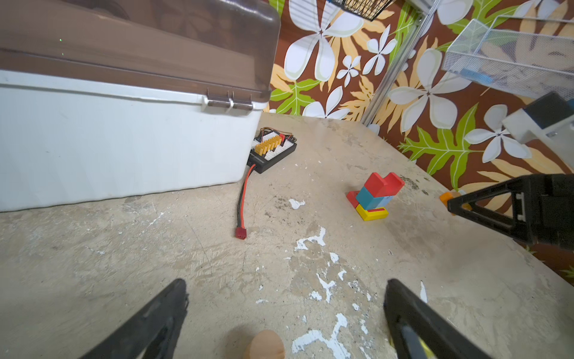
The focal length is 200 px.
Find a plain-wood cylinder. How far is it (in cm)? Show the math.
Location: (264, 343)
Edges: (249, 344), (283, 344)
Size in the image = 283 - 249 = 34 px
Physical size ≈ 2.7 cm
Distance from the camera = focal length × physical size / size in the image = 200 × 2.7 / 34 = 15.9 cm
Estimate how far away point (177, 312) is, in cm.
8.7
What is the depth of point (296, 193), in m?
0.36
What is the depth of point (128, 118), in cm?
18.3
